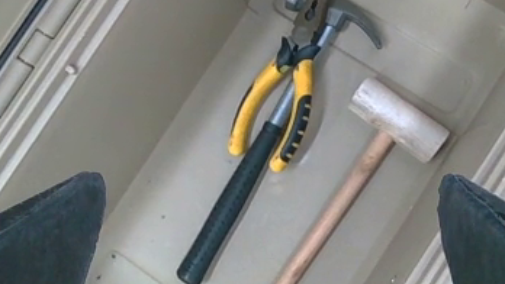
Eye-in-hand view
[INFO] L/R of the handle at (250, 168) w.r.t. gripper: left
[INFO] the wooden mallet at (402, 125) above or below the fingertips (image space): above
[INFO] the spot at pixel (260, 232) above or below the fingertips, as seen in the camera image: below
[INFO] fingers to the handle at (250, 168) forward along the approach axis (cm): 16.2
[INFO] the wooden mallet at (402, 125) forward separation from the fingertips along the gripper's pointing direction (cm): 17.5
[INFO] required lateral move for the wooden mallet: right
